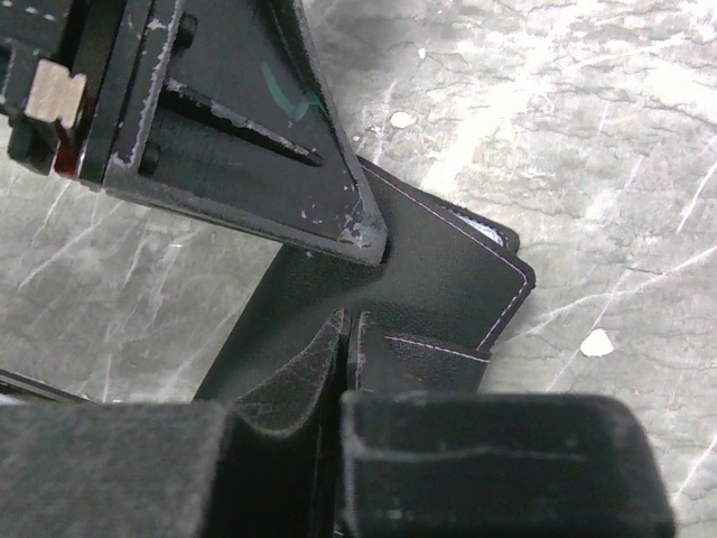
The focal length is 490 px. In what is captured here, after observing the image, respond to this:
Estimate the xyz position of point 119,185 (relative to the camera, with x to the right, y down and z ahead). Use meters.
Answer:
(-0.048, -0.017, 0.098)

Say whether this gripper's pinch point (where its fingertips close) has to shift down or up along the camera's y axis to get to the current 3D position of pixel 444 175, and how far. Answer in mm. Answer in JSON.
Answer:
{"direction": "up", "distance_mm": 52}

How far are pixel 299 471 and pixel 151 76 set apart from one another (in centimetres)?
8.3

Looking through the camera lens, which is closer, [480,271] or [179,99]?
[179,99]

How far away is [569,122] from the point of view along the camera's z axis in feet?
0.58

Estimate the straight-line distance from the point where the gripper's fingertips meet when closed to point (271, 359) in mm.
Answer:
36

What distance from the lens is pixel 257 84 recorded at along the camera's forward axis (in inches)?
4.84

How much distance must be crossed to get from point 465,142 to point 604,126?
0.167ft

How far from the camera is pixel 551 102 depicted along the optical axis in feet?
0.58

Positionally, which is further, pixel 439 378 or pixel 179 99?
pixel 439 378

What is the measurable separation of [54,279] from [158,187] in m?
0.12

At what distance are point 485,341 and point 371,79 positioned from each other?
10.8 centimetres

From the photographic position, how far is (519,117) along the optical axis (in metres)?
0.18

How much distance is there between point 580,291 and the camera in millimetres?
166

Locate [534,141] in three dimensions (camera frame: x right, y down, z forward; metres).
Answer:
(0.065, -0.047, 0.176)

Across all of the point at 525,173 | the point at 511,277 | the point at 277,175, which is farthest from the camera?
the point at 525,173

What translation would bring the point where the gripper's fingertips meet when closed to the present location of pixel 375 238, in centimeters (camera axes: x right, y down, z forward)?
(0.6, -2.7, 0.1)

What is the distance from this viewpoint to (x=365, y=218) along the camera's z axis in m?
0.15

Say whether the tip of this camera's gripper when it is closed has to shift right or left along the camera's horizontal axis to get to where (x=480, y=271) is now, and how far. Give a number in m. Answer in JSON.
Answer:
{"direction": "right", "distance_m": 0.040}

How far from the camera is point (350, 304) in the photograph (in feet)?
0.53

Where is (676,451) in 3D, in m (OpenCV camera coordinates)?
(0.104, 0.060, 0.155)

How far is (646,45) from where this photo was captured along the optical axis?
177 millimetres

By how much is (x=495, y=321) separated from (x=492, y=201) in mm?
47

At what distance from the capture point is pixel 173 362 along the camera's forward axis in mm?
179

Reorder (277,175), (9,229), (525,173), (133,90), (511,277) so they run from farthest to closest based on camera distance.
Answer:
1. (9,229)
2. (525,173)
3. (511,277)
4. (277,175)
5. (133,90)

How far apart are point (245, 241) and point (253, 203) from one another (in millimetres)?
59

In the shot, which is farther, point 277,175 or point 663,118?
point 663,118
